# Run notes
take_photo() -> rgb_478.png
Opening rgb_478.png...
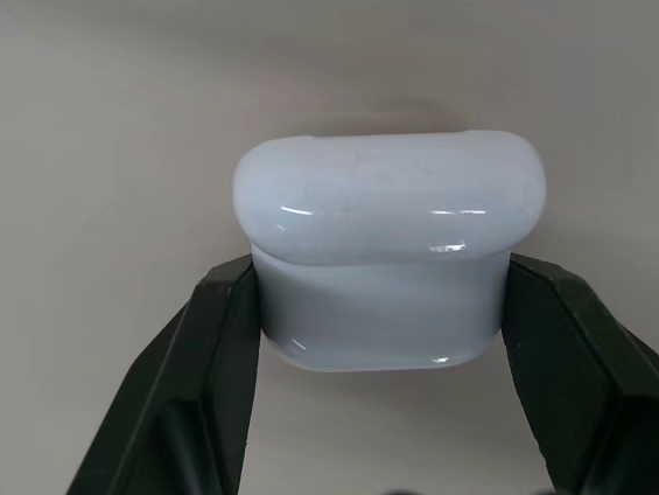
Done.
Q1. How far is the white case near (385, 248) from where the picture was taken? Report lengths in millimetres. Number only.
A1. 77

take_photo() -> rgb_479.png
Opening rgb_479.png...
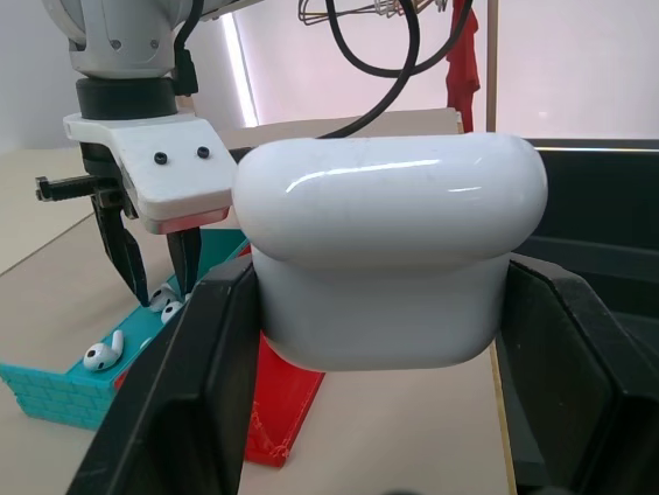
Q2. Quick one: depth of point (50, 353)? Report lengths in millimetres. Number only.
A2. 271

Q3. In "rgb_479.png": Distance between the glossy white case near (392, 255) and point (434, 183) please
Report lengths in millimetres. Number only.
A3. 13

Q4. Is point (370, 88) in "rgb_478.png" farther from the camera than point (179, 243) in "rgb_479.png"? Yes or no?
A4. No.

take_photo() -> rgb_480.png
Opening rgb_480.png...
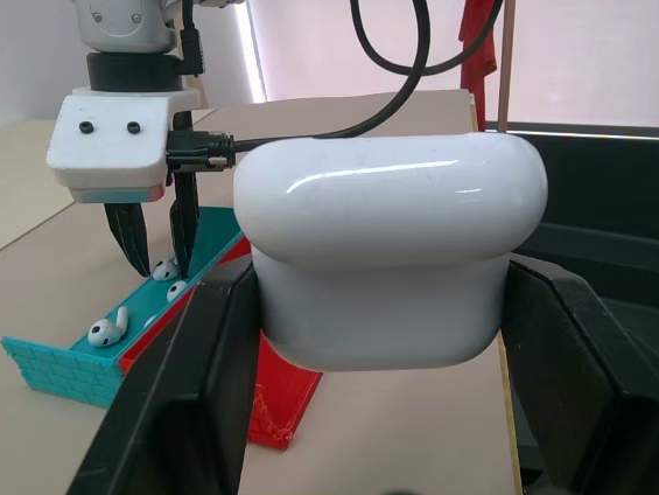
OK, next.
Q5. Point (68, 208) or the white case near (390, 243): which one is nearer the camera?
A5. white case near (390, 243)

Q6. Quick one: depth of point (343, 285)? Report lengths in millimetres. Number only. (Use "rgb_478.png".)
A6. 84

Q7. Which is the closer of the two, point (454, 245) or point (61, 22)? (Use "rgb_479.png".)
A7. point (454, 245)

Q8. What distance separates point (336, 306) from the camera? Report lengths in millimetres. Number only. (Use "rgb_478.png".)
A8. 86

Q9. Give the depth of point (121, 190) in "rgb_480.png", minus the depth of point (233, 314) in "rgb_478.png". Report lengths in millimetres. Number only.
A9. 129

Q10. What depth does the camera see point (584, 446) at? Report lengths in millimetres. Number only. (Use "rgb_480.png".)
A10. 64

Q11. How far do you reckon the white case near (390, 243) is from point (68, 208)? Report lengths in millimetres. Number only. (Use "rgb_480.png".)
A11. 456

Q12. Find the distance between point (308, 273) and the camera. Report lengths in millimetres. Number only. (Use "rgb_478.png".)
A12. 84

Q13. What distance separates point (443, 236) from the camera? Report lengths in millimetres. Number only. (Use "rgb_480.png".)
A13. 73

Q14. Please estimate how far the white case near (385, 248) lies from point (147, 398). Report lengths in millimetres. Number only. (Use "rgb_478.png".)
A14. 42

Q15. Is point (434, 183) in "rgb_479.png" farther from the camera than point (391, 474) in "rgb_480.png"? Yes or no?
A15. No.

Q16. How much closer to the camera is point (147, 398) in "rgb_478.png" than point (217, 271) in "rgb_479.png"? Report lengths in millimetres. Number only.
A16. 26

